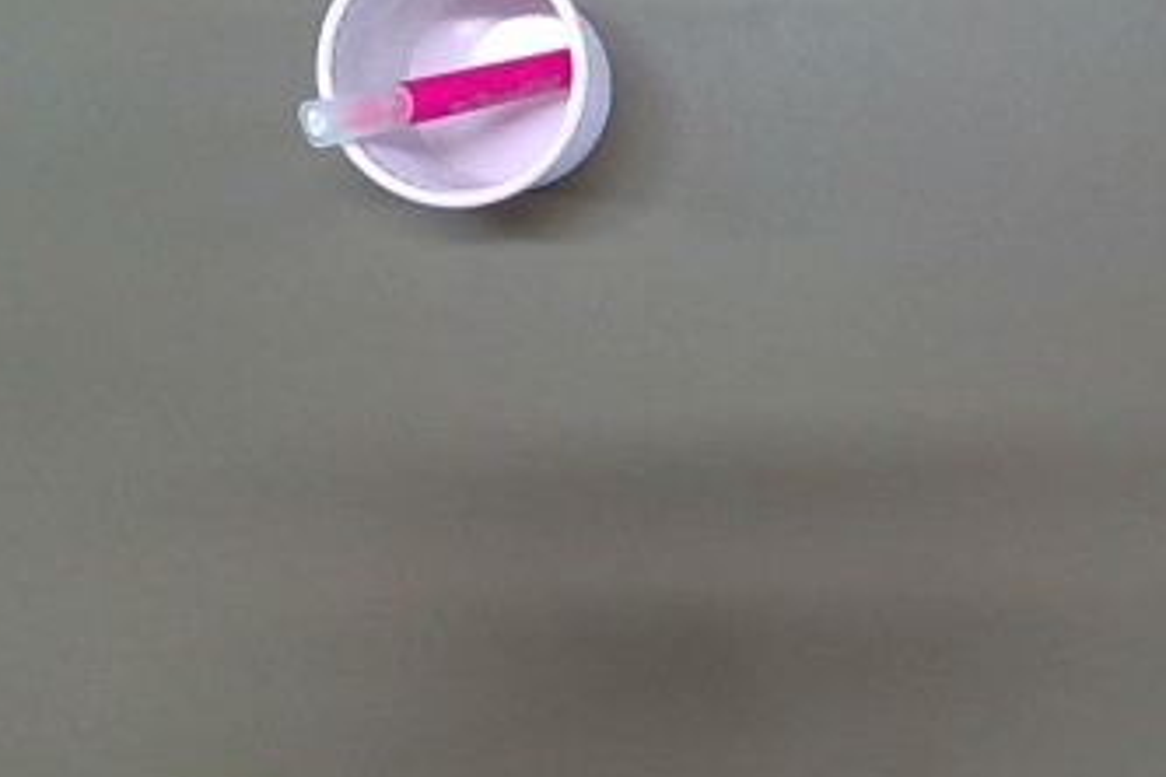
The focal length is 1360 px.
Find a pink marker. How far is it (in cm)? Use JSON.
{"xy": [358, 117], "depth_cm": 45.7}
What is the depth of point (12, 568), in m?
0.563
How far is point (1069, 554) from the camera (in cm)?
55.0
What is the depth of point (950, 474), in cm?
54.7
